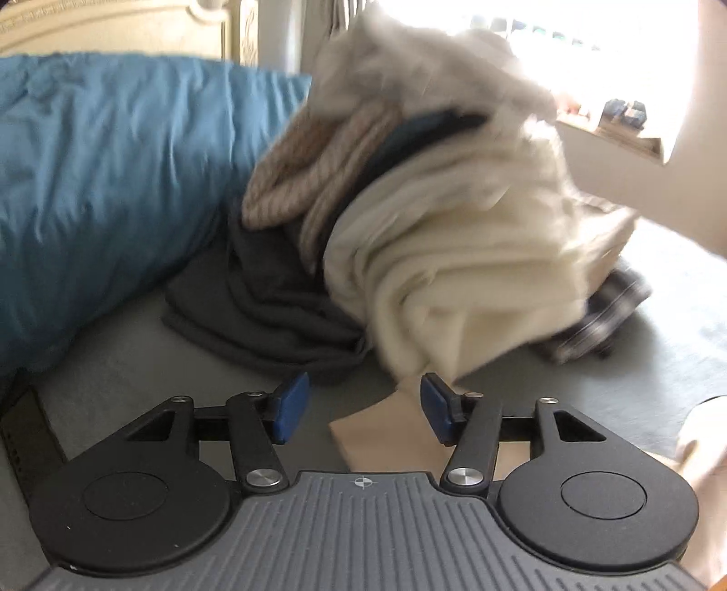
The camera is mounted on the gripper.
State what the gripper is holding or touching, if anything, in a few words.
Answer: Possibly a beige cloth; contact is unclear
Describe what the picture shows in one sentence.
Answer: A black gripper with blue-tipped fingers faces a heap of cream, beige and dark grey cloth items on a grey bed-like surface, with a large blue fabric item on the left and a bright window behind.
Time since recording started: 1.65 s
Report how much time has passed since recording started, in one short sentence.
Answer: 1.65 s have passed since recording started.
Depth reading at the blue duvet at (113, 181)? (in inches) A rough figure will do. Tell me briefly.
Answer: 11in.
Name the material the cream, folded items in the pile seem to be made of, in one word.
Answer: Fabric
How far is the grey bed at (113, 363) from me, looking through this camera? (in inches) A rough figure will do. Tell me briefly.
Answer: Roughly 11in.
Tell me the distance from the viewpoint to the spot at (272, 295). (in inches) A rough figure will do. Tell me briefly.
Answer: Depth: 13in.
